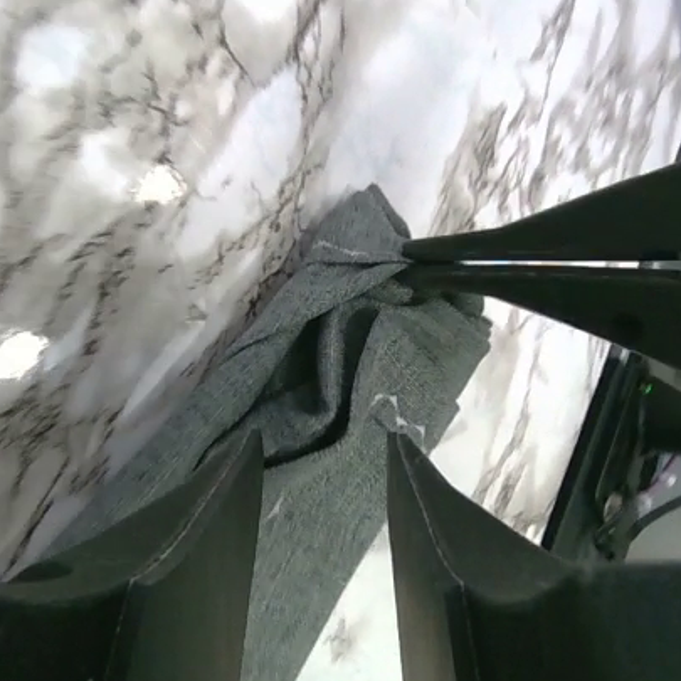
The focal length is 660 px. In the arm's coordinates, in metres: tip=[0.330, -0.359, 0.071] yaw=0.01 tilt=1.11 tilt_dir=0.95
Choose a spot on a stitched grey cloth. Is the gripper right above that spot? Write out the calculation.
Stitched grey cloth: at (348, 360)
Spot straight below the gripper: (209, 428)
Gap right in the image ≈ 0.040 m
Gap up in the image ≈ 0.017 m
Image right, in the arm's axes = (cos(yaw), sin(yaw)) = (cos(0.01), sin(0.01)) = (1.000, 0.010)
Image up, in the arm's axes = (-sin(yaw), cos(yaw)) = (-0.010, 1.000)
Move = gap right × image right + gap up × image up = 0.040 × (1.000, 0.010) + 0.017 × (-0.010, 1.000) = (0.040, 0.017) m
Goal = tip + move = (0.330, -0.359) + (0.040, 0.017) = (0.370, -0.342) m
Length of the move = √(0.040² + 0.017²) = 0.043 m
Lined up (within 0.02 m)? 0.043 ≥ 0.02, so no
